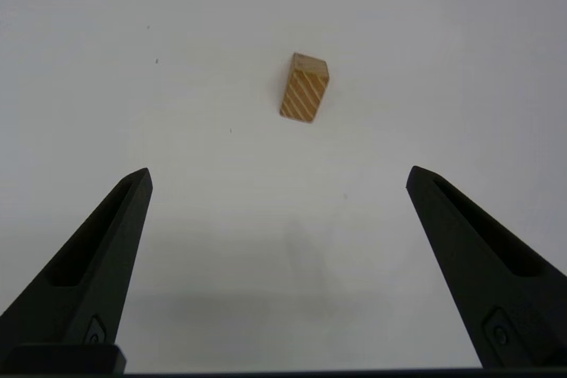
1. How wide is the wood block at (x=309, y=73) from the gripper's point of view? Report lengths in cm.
2.5 cm
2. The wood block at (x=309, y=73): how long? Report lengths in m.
0.044 m
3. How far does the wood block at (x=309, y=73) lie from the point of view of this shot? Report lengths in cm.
21.9 cm
